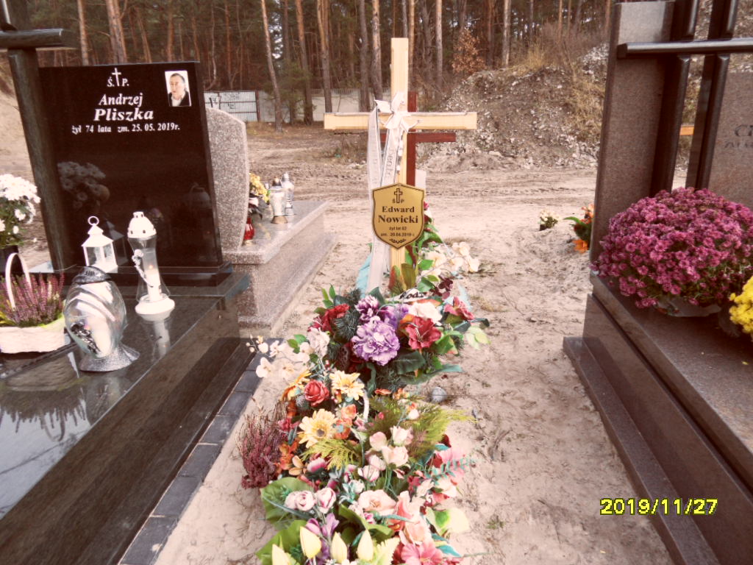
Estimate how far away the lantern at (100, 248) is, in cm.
290.9
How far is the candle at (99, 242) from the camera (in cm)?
290.9
